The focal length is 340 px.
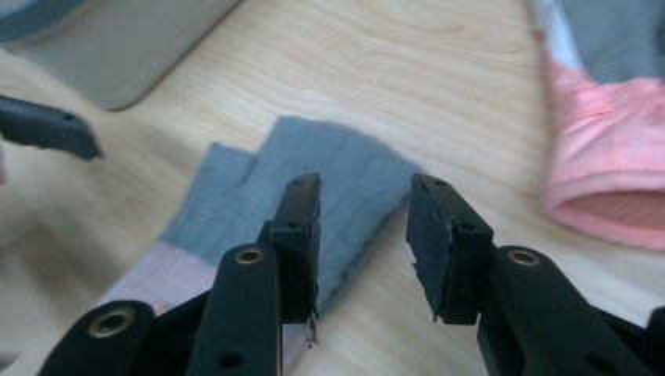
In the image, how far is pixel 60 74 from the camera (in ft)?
0.73

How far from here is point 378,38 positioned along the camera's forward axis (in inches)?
9.63

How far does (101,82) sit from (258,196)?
152mm

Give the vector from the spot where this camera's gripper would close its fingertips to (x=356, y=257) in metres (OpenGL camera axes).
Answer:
(0.003, -0.028, -0.056)

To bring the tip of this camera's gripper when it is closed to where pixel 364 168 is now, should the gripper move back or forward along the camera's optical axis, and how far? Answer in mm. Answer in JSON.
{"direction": "forward", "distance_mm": 72}

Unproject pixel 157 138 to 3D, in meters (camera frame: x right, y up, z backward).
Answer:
(-0.125, 0.035, -0.243)

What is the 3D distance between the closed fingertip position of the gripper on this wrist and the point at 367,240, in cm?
6.1

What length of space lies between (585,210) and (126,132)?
286 millimetres

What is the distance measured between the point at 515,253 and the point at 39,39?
26.3 centimetres

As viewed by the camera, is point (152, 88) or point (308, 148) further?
point (152, 88)

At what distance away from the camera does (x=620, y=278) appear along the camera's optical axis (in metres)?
0.15

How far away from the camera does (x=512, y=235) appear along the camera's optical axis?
6.53 inches

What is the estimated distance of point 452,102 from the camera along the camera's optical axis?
207 millimetres

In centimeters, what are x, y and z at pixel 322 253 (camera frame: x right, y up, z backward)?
(-0.5, -3.2, -16.9)

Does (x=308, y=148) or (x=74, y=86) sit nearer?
(x=308, y=148)

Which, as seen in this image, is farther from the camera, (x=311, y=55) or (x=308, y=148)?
(x=311, y=55)

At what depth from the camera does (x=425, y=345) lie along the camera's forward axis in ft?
0.50

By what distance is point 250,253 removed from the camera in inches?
2.80

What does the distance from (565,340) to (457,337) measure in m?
0.11

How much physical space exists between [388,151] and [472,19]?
12.6 centimetres

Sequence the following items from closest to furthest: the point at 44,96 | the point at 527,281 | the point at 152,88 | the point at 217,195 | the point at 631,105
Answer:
the point at 527,281, the point at 631,105, the point at 217,195, the point at 152,88, the point at 44,96

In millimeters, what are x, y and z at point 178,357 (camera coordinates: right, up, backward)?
(-27, -30, -59)

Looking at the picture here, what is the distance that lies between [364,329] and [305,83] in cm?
16.4

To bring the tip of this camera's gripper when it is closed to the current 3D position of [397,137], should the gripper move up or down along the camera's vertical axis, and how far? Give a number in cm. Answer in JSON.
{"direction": "up", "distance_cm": 3.7}

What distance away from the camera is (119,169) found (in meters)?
0.24

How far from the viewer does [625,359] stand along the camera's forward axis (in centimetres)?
4.6

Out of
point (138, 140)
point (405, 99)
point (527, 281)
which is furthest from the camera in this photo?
point (138, 140)
